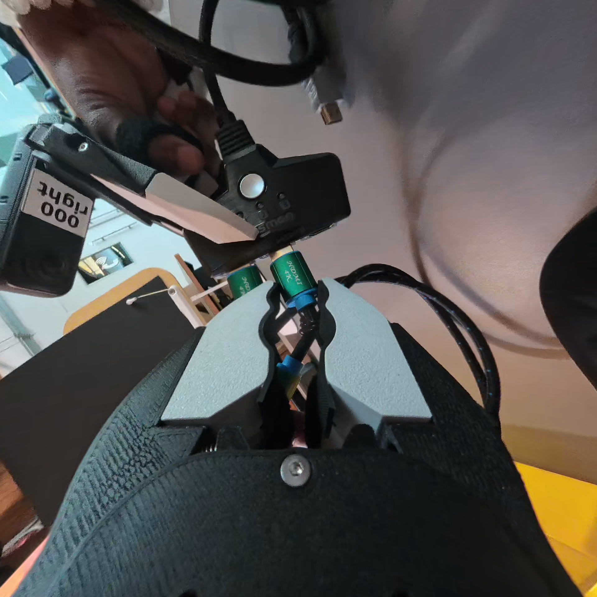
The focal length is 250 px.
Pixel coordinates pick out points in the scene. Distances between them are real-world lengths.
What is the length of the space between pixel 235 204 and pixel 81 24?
116mm

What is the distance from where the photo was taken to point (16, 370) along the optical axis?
1.579 ft

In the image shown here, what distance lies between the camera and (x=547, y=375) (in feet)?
0.504

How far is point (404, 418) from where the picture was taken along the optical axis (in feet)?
0.205

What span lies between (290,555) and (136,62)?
22.9cm

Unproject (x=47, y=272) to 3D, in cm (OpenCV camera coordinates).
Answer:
(-16.8, -1.8, 16.7)

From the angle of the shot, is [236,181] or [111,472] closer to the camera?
[111,472]

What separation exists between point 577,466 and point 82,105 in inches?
14.78

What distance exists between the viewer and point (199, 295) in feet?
1.802

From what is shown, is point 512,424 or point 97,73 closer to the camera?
point 97,73

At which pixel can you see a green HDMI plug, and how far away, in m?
(290, 274), 0.131 m

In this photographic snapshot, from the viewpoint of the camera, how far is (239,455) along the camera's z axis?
5.2cm

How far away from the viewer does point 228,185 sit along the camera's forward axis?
0.466ft

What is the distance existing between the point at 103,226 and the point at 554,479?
561.7 cm

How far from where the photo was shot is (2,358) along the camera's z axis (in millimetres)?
3537

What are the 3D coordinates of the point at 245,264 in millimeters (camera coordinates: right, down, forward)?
(-30, -19, 143)

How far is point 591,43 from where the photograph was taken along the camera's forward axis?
8.1cm

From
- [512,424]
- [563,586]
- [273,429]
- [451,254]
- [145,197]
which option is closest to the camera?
[563,586]
